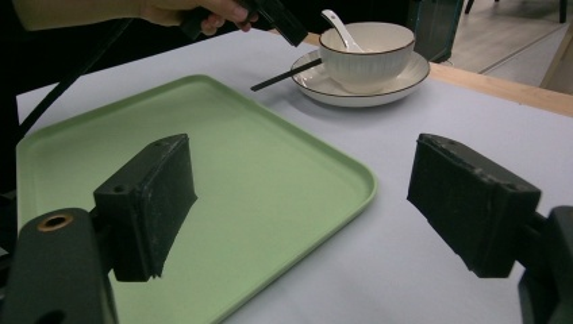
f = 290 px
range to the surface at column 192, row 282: 0.204 m
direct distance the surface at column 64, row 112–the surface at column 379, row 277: 0.506 m
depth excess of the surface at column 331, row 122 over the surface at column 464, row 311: 0.181 m
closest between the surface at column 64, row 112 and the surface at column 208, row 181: The surface at column 208, row 181
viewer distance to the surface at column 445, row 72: 0.454 m
